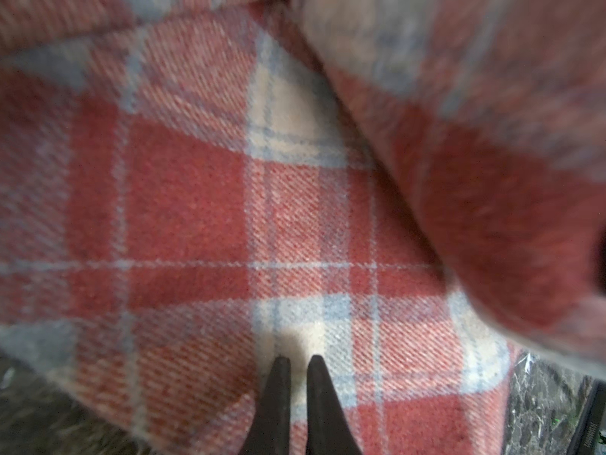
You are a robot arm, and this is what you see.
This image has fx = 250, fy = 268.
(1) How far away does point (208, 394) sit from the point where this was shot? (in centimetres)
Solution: 8.1 cm.
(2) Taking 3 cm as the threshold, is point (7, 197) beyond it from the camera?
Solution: Yes.
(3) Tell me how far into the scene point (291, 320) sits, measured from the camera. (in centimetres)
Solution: 9.7 cm.
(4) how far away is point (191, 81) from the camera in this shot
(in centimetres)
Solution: 7.8 cm.
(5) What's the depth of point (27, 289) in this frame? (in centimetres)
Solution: 6.3 cm.
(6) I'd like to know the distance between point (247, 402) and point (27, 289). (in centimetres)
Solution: 6.9 cm.
